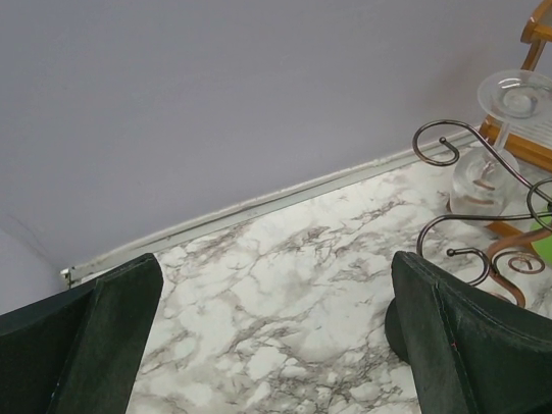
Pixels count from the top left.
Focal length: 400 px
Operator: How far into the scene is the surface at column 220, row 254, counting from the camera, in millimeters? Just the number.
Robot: 693
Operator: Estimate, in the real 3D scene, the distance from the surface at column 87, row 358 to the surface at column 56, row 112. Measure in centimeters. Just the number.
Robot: 50.4
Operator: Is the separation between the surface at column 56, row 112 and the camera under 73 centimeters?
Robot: Yes.
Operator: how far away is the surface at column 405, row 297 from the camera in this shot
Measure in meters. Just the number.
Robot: 0.133
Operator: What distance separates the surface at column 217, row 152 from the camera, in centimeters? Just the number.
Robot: 64.6
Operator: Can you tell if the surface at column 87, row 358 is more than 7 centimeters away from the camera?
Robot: Yes.
